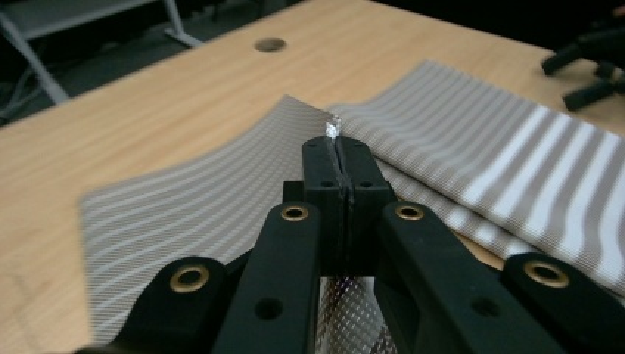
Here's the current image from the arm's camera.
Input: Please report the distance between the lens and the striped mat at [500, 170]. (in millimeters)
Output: Its depth is about 297 mm.
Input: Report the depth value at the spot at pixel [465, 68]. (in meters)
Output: That's 0.441 m.
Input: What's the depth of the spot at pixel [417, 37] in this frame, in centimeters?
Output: Roughly 50.7 cm.
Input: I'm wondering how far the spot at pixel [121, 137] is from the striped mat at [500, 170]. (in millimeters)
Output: Estimated: 388 mm.
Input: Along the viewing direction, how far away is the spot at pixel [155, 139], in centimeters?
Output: Looks like 34.4 cm.
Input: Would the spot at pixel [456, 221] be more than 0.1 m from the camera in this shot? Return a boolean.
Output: True
